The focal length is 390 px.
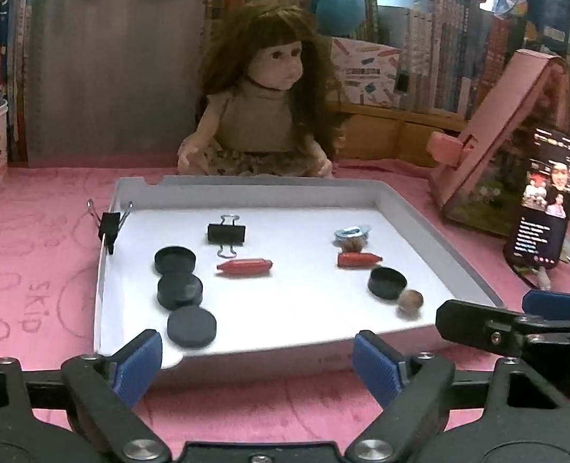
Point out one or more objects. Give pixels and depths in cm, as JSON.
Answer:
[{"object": "tray", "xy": [430, 231], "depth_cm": 38.0}]

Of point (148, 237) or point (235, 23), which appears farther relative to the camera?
point (235, 23)

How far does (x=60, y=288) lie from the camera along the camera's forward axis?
0.860 ft

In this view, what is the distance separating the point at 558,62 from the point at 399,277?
33.3 centimetres

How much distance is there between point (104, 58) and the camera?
16.79 inches

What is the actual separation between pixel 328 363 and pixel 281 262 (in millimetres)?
125

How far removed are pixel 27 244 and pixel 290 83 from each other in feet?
1.069

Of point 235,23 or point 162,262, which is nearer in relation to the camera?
point 162,262

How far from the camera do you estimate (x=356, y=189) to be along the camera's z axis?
1.474 feet

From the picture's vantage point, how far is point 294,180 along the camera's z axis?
1.386 ft

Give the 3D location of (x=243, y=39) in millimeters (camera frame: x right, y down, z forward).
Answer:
(-42, -206, 384)

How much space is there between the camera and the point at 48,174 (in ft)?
1.365

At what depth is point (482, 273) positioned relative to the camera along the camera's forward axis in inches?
15.26

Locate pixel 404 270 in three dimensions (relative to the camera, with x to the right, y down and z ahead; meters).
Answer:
(0.114, 0.037, 0.363)

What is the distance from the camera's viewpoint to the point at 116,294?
0.850ft

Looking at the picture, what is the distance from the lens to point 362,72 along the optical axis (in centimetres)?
54.1

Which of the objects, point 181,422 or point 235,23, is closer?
point 181,422
